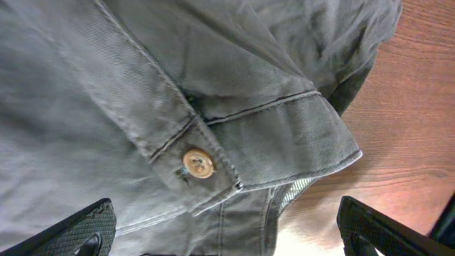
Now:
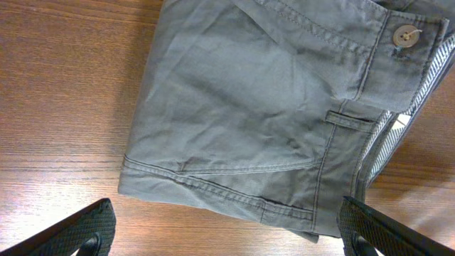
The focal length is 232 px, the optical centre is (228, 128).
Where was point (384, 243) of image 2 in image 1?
on the gripper
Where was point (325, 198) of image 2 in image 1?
[233, 237]
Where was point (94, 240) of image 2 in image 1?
on the gripper
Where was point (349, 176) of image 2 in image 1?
[259, 208]
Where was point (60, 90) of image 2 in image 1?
out of view
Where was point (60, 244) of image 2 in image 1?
on the gripper
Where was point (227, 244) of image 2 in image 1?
out of view
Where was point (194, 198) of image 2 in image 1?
out of view
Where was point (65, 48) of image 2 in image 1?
out of view
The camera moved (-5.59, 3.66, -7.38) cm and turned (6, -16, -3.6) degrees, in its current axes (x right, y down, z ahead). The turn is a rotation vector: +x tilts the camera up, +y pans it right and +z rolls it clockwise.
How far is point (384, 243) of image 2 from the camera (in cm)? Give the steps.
Same point in image 1: it moves with the camera, so can't triangulate
Depth by eye ≈ 6.8 cm
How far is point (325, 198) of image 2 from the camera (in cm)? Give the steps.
Same point in image 1: (233, 237)
Lens distortion: small
With the camera's turn undone = (233, 237) rotated by (-6, 16, 3.6) degrees = (294, 276)
Shift in y = 276 - 198 = 78 px
Pixels from centre = 276 - 128 = 148 px
Depth = (focal length × move down - pixels from centre × move ahead) / shift = (232 × 3.66 - 148 × (-7.38)) / 78 = (849.12 - (-1092.24)) / 78 = 1941.36 / 78 = 24.9 cm
